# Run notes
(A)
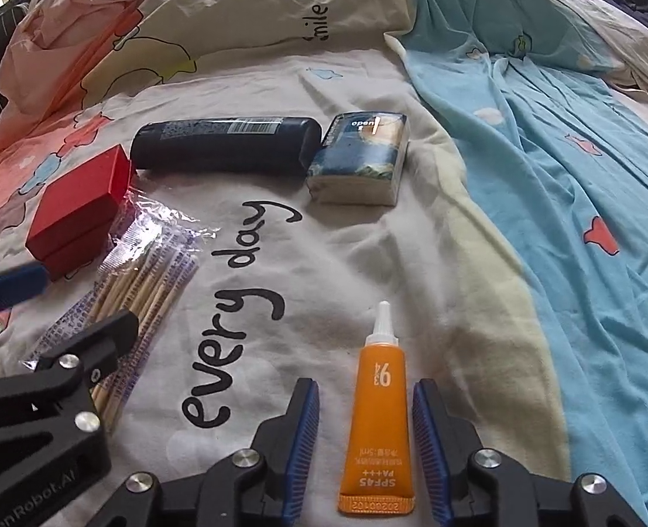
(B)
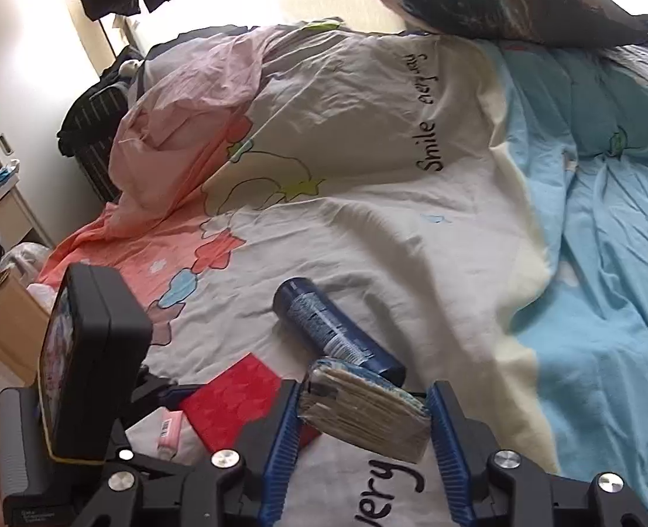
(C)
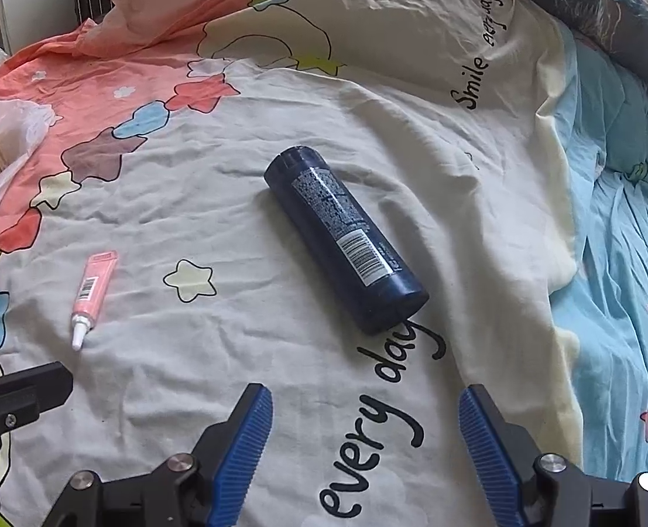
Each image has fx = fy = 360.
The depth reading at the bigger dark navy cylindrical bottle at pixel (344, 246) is 188 mm.
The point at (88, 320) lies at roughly 170 mm from the camera.
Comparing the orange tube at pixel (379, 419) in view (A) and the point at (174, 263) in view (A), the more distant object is the point at (174, 263) in view (A).
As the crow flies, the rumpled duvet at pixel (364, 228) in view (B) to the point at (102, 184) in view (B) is 1016 mm.
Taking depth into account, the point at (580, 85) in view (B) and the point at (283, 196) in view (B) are 436 mm apart.
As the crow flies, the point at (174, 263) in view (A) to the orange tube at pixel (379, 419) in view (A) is 115 mm.
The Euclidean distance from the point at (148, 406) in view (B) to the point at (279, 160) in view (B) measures 377 mm.
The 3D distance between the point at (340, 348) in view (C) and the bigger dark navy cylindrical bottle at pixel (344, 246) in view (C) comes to 53 mm.
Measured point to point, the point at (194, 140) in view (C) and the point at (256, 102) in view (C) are 78 mm apart.
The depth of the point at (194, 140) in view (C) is 280 mm.
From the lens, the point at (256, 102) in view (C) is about 320 mm away.
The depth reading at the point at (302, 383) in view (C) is 168 mm.
